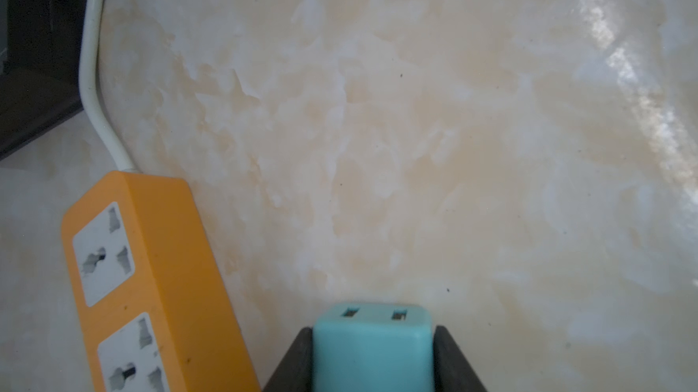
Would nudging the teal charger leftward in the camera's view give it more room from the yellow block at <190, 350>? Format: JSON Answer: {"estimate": "no"}
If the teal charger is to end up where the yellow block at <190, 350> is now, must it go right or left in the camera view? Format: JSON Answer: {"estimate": "left"}
